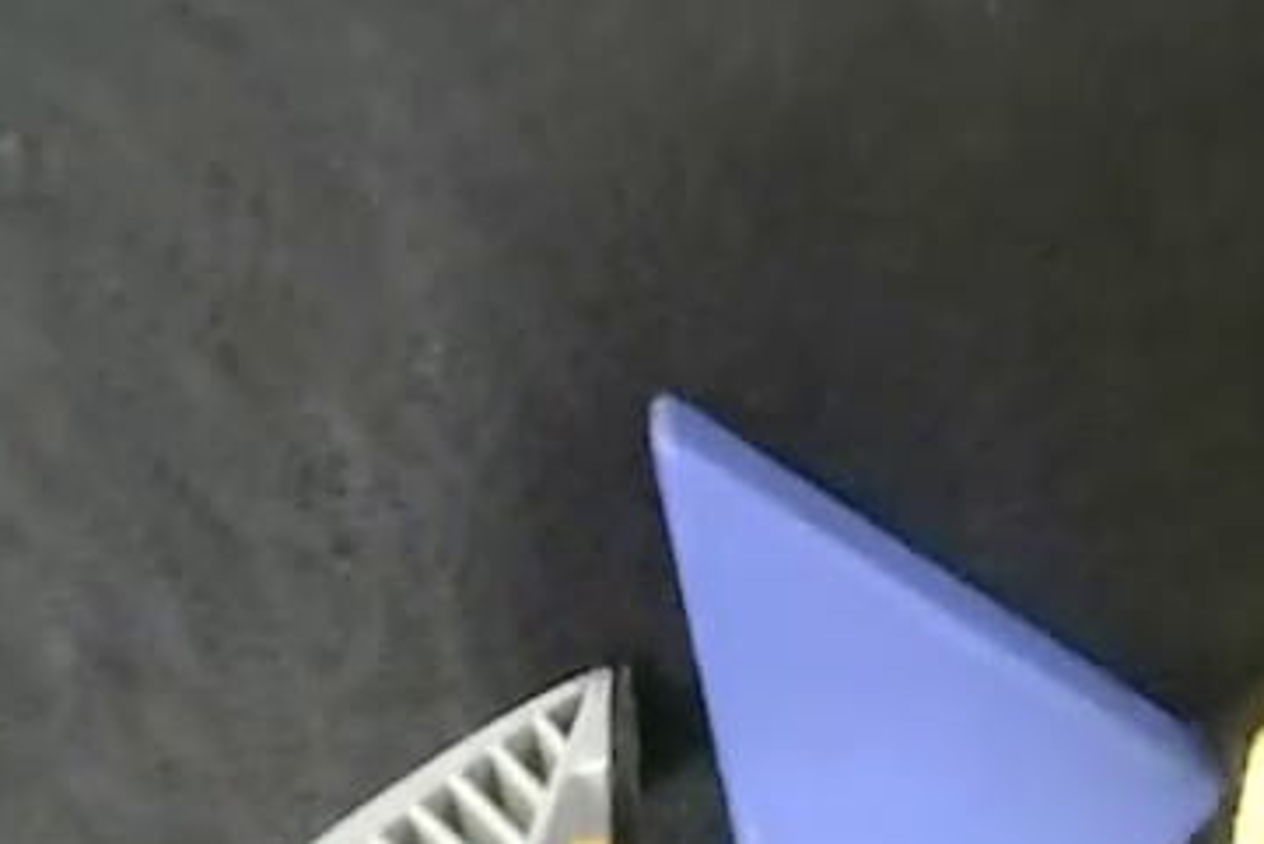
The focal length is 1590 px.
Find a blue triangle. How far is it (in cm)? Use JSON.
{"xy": [957, 796], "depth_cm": 11.1}
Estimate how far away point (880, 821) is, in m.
0.112
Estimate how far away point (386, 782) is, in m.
0.115
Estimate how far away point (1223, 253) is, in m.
0.098
